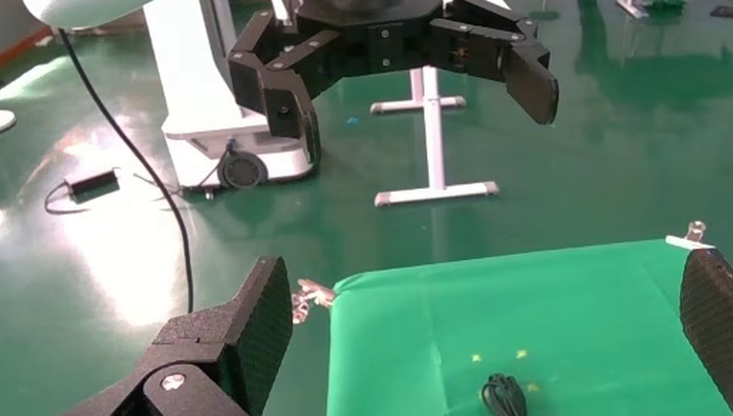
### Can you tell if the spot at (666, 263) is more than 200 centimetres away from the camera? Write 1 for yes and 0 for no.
0

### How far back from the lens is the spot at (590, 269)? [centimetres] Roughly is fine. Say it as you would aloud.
Ninety-one centimetres

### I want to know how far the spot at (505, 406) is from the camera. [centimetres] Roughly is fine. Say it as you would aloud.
Seventy centimetres

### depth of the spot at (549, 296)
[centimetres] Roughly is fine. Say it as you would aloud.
Eighty-seven centimetres

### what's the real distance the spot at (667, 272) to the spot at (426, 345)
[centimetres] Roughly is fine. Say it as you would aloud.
Thirty-nine centimetres

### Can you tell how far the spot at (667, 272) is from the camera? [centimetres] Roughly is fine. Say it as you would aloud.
Eighty-nine centimetres

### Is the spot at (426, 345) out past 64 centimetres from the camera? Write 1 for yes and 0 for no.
1

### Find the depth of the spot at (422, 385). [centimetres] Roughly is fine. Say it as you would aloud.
Seventy-five centimetres

